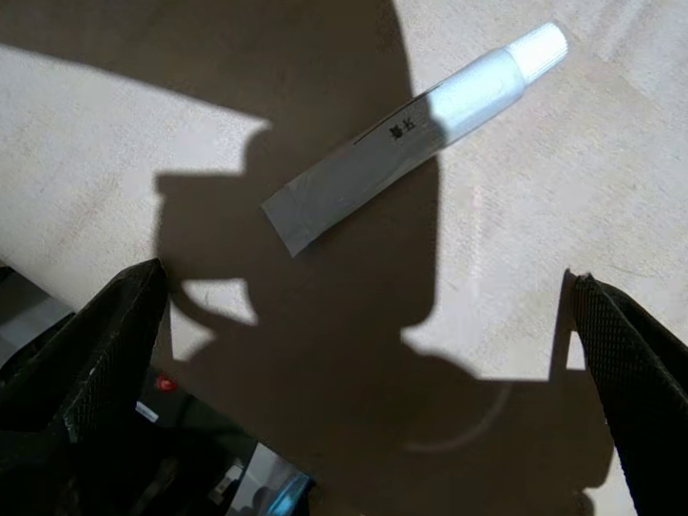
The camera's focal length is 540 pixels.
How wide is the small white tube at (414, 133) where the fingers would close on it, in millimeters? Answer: Roughly 12 millimeters.
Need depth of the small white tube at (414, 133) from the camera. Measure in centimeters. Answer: Roughly 11.6 centimeters.
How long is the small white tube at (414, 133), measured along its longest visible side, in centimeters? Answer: Roughly 7.7 centimeters.
